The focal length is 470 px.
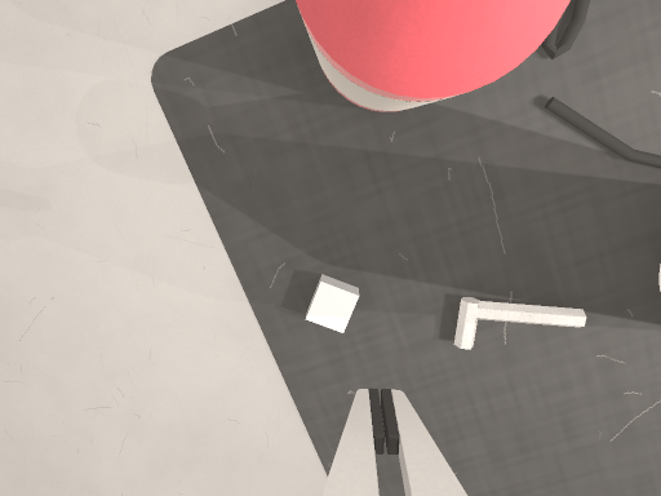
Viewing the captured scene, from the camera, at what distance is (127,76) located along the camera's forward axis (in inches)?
7.92

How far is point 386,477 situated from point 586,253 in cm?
15.2

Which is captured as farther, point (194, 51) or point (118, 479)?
point (118, 479)

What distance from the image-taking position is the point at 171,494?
0.255 meters

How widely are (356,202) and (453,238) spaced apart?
0.156ft

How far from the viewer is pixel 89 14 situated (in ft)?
0.641

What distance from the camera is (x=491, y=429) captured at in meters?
0.238

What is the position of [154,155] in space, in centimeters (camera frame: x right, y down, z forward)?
(-7.9, -4.1, 20.9)

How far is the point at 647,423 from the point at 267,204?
0.218 metres

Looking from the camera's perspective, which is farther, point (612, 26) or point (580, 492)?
point (580, 492)

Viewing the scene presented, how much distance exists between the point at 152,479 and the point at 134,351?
0.076 m

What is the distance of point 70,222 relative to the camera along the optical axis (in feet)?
0.717

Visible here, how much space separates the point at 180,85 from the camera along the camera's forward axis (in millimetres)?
201

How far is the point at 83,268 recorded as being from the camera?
224 mm

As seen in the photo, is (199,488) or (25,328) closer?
(25,328)

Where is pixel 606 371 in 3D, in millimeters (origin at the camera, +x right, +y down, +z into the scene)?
(135, 60, 228)

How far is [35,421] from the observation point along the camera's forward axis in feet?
0.808
